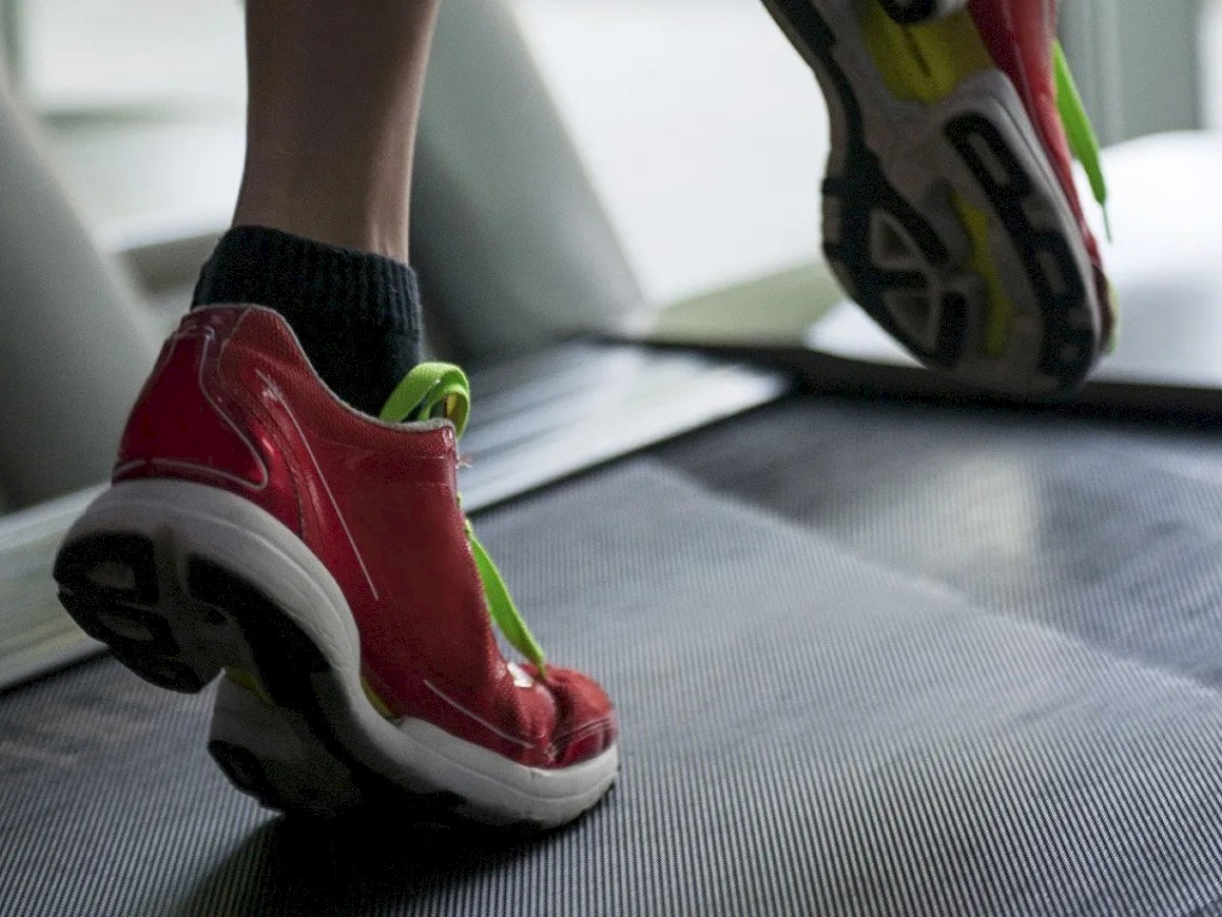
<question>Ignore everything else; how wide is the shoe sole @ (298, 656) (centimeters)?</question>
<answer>Approximately 8.6 centimeters.</answer>
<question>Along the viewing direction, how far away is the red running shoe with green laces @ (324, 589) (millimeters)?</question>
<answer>Approximately 893 millimeters.</answer>
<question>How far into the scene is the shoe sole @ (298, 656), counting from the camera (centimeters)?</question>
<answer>Approximately 88.8 centimeters.</answer>
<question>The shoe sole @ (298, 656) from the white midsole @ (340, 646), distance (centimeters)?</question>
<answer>Approximately 1.8 centimeters.</answer>
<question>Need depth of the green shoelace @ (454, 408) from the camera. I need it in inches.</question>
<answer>Approximately 38.6 inches.</answer>
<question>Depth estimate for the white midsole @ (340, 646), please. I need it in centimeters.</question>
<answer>Approximately 89.8 centimeters.</answer>
